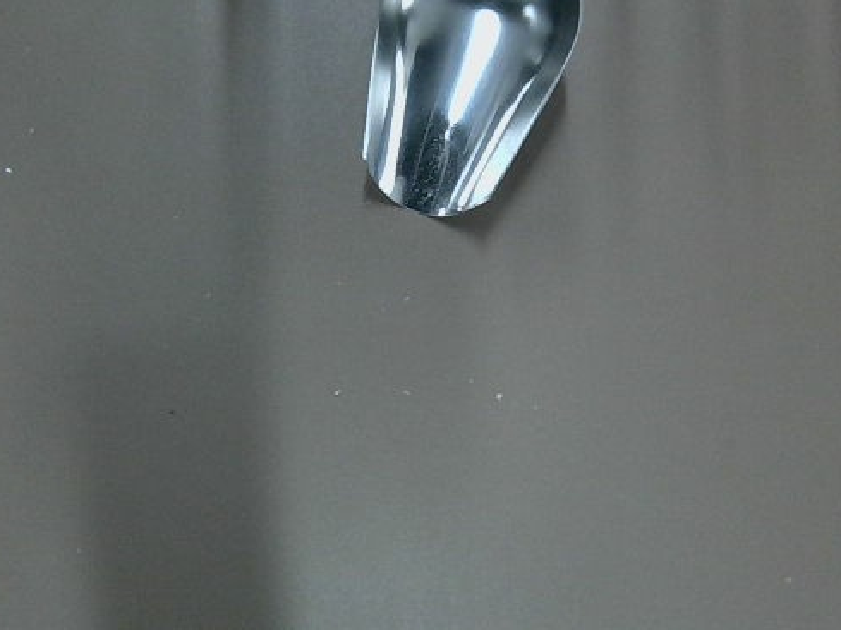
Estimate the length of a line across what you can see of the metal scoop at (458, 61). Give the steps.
Real size ≈ 9.2 cm
Edge pixels: (374, 48), (559, 78)
Size in pixels = sqrt((559 - 374)^2 + (78 - 48)^2) = 187 px
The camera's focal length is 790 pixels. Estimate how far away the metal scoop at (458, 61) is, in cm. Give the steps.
Distance = focal length * real size / size in pixels = 790 * 9.2 / 187 = 38.9 cm
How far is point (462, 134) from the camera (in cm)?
39.6
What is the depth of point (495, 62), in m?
0.39
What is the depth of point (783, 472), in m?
0.41
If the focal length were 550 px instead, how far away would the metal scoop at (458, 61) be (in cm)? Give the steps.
Distance = focal length * real size / size in pixels = 550 * 9.2 / 187 = 27.1 cm
